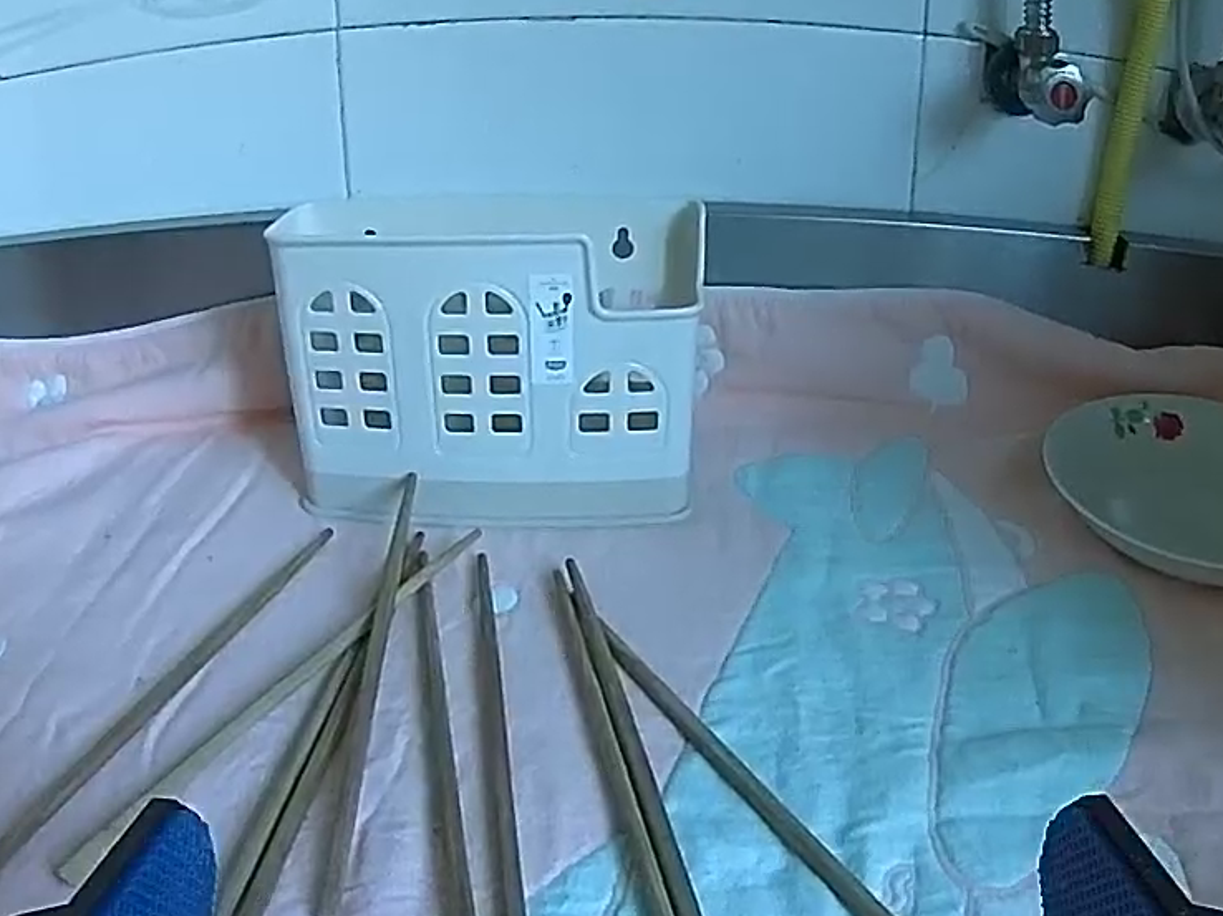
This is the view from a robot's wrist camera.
Question: Hey, how wide's the white utensil holder, in millimetres? No need to be exact.
Answer: 189 millimeters

